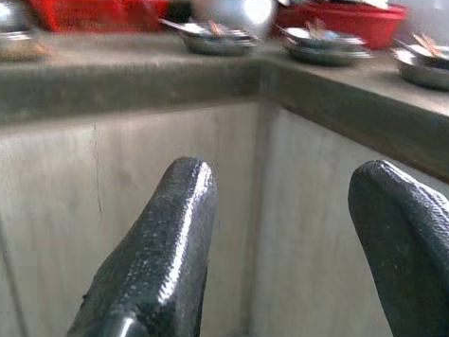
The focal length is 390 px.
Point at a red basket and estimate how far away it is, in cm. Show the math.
Location: (64, 12)
Endpoints: (35, 10), (161, 16)
Apparent size = √((161 - 35)² + (16 - 10)²) = 126 px
Actual size ≈ 27.1 cm
Depth = focal length × actual size / apparent size = 390 × 27.1 / 126 = 83.9 cm
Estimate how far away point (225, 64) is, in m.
0.703
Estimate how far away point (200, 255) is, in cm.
7.2
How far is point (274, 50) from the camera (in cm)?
83.2
